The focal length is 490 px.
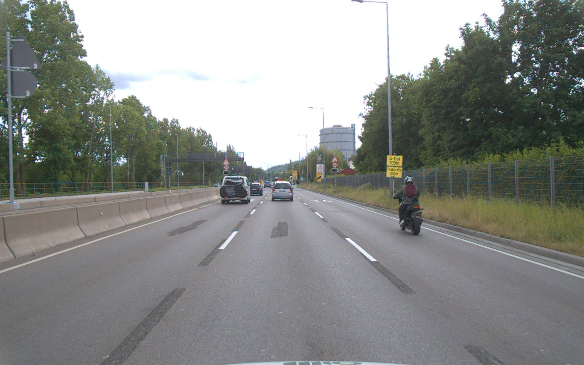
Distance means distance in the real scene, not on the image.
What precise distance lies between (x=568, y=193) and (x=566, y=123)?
15743 mm

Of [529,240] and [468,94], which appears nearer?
[529,240]

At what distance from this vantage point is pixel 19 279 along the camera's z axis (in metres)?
7.64

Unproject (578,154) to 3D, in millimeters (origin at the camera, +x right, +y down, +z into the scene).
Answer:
(9672, -808, 16845)

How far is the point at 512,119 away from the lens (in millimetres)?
39261

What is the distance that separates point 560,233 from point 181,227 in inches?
437

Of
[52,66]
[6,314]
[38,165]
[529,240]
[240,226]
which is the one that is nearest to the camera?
[6,314]

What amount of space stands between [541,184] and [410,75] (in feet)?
164

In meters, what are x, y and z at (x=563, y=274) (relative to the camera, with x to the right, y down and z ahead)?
(4.52, 1.53, 8.34)

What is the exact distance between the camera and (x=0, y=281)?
298 inches

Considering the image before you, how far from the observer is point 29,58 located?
1085 cm

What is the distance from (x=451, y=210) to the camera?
1869 cm

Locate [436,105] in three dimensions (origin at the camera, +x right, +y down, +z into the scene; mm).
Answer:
(11274, -5720, 39662)

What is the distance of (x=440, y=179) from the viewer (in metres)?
30.8

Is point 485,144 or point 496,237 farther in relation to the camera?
point 485,144

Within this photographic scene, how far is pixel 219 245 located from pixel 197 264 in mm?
2625

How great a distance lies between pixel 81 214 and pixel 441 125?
32.5 m

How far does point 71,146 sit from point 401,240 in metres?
56.4

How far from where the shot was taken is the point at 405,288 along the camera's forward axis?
7056 millimetres

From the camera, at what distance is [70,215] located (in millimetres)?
12521

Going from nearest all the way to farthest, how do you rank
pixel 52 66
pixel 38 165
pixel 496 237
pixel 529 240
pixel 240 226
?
pixel 529 240
pixel 496 237
pixel 240 226
pixel 52 66
pixel 38 165

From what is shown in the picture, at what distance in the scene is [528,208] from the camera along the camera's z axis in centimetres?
1504

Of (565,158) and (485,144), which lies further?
(485,144)
